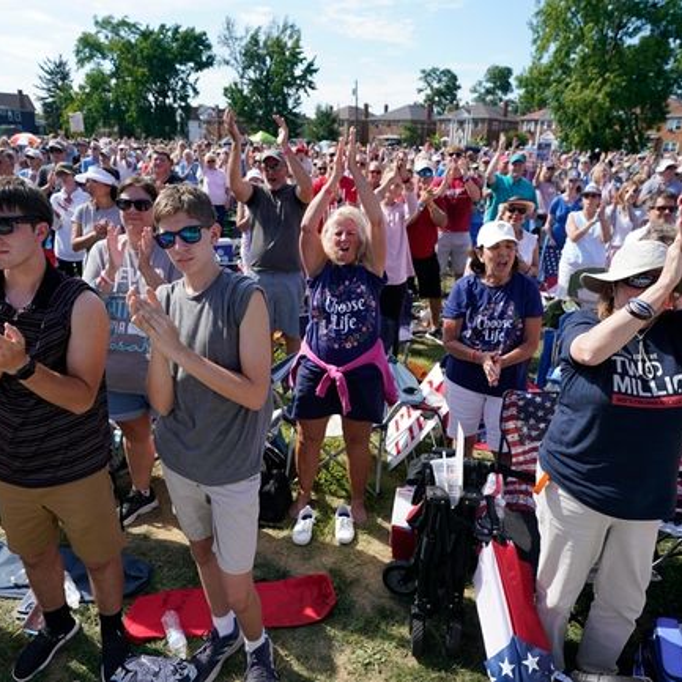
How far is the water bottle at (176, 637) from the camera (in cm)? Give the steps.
Edge pixels: (169, 609), (180, 658)
Physical size ~ 26.9 cm
Size in the image = sqrt((180 - 169)**2 + (658 - 609)**2) = 50 px
Focal length ~ 550 px
Depth = focal length * physical size / size in the image = 550 * 26.9 / 50 = 295.9 cm
